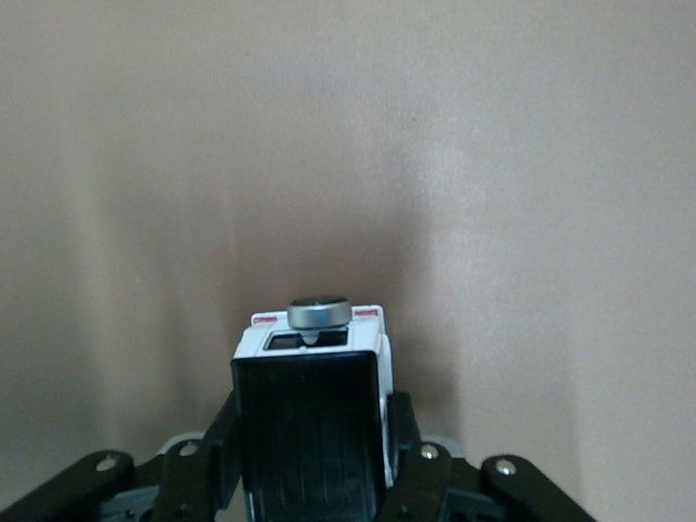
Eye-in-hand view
Range to the jeep near 311,412? About 12 cm
Estimate how far from the lens the spot at 470,191 is. About 16 cm
From where this photo was taken, how far away is the spot at 89,472? About 10 cm
